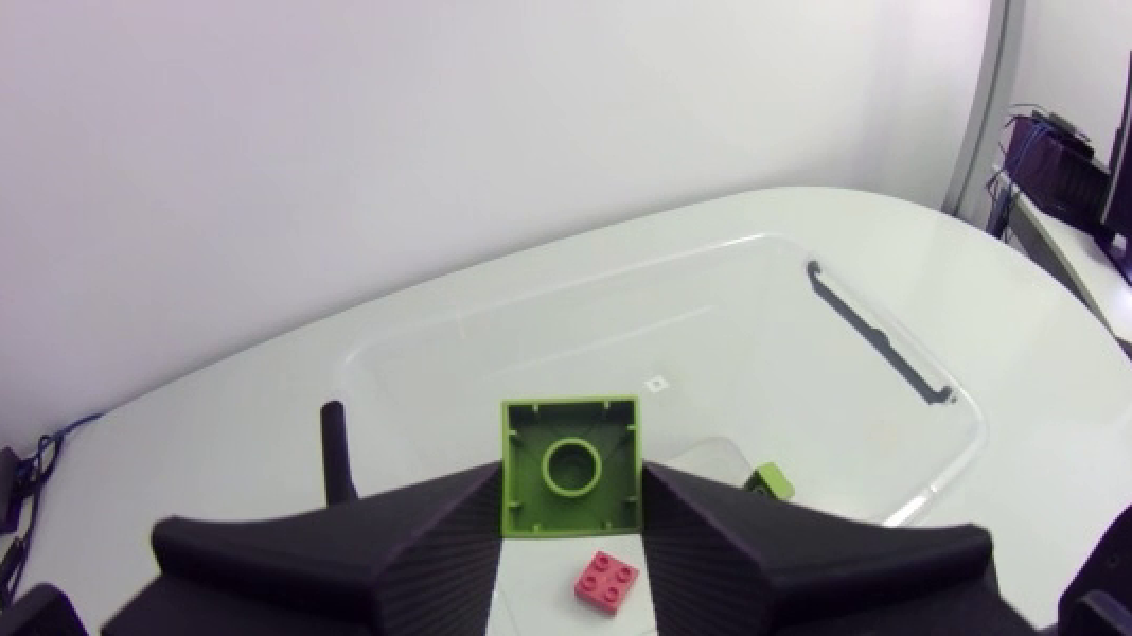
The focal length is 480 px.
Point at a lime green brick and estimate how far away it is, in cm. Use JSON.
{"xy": [573, 461], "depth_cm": 10.9}
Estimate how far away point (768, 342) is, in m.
0.316
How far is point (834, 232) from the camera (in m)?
0.616
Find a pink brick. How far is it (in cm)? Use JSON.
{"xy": [607, 581], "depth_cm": 28.1}
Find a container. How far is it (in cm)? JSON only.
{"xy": [878, 338], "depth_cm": 23.3}
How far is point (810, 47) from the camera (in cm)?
58.6
